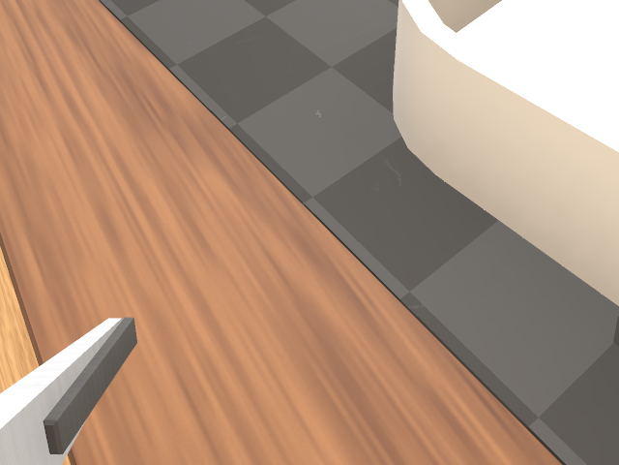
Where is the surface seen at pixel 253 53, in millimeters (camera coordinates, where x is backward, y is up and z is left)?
(-195, 67, 21)

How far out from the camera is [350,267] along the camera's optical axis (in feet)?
0.47

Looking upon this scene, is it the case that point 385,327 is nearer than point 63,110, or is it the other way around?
point 385,327

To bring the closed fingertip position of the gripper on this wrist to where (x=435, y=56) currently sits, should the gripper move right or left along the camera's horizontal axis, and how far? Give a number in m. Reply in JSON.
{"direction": "right", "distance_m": 0.018}

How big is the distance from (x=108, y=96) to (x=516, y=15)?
0.15 meters

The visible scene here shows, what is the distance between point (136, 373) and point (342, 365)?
0.172 ft

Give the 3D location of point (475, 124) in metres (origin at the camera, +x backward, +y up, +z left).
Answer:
(-0.130, 0.027, -0.042)

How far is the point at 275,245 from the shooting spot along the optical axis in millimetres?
150

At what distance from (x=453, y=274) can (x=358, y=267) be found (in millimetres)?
25

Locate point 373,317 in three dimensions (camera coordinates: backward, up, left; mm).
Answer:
(-136, -22, -17)

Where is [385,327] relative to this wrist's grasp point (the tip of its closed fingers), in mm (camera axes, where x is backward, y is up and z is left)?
(-24, -4, -6)

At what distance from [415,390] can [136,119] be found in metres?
0.13

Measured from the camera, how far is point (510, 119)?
0.12 metres

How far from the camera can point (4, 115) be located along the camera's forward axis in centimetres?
19.0

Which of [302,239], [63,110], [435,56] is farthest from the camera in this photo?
[63,110]

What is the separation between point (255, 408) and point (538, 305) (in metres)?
0.07

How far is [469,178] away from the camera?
0.14 metres

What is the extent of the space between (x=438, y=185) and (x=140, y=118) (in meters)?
0.10

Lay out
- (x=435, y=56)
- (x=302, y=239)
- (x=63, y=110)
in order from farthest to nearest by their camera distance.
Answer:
(x=63, y=110) > (x=302, y=239) > (x=435, y=56)

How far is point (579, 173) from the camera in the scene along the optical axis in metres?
0.11

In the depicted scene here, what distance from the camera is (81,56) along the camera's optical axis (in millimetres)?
205

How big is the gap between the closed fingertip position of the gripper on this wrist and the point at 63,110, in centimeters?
14.5

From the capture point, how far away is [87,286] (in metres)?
0.15

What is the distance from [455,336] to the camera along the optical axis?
12.9 cm

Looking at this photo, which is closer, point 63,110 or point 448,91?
point 448,91
